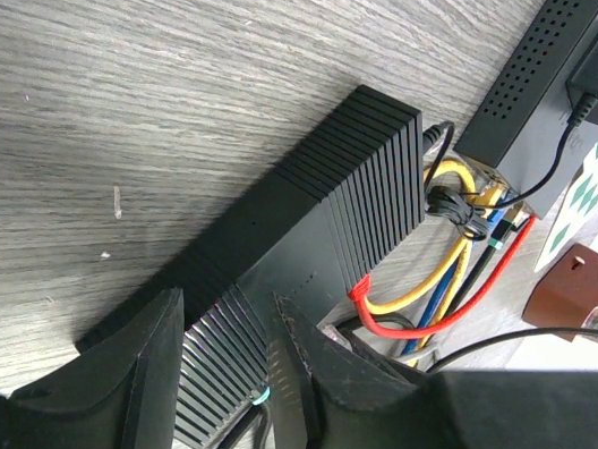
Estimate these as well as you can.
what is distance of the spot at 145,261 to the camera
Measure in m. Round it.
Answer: about 0.15 m
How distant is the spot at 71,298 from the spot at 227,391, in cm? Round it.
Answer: about 7 cm
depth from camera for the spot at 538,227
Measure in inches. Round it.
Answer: about 20 in
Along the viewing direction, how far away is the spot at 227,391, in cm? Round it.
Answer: about 17 cm
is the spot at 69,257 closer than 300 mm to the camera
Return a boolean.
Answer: true
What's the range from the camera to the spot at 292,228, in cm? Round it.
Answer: about 16 cm
